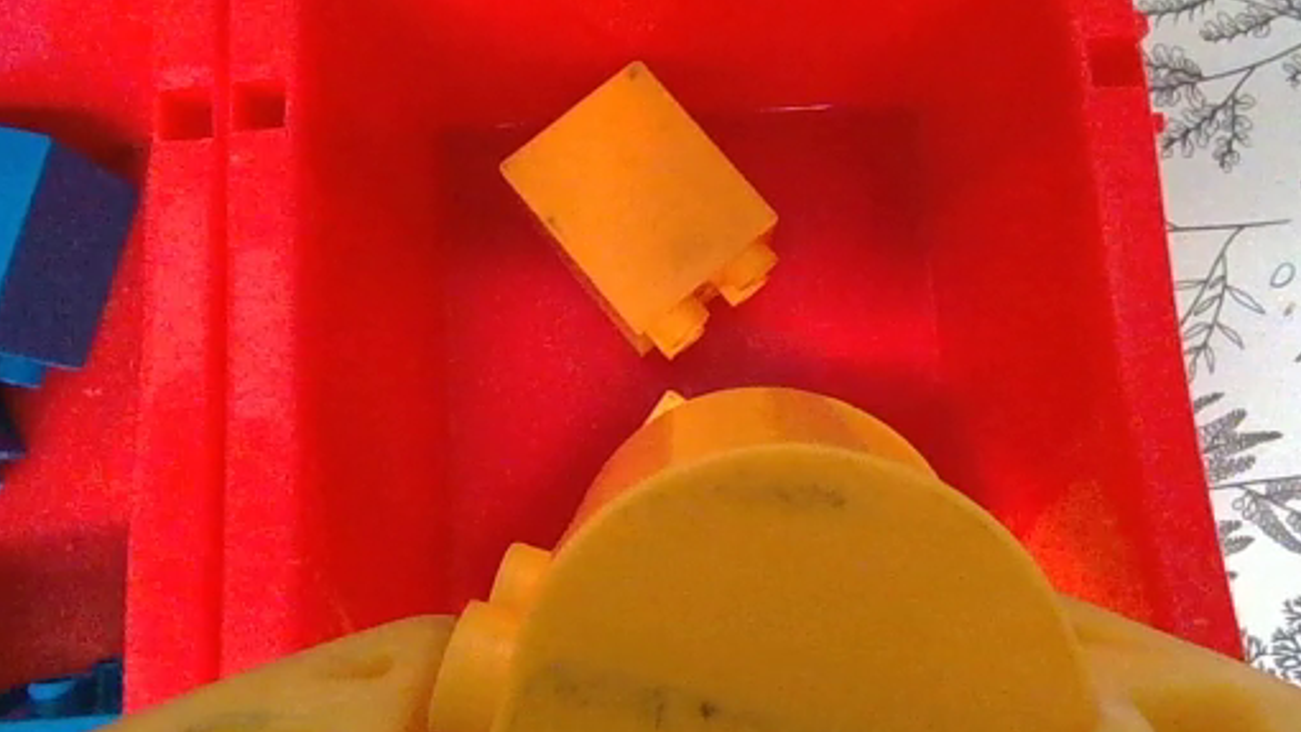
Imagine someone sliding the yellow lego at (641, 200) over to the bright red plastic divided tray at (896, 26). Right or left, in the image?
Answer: Right.
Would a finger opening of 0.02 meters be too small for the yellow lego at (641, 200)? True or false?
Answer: True.
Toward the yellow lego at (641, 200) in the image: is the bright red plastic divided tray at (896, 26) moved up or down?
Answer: Down.
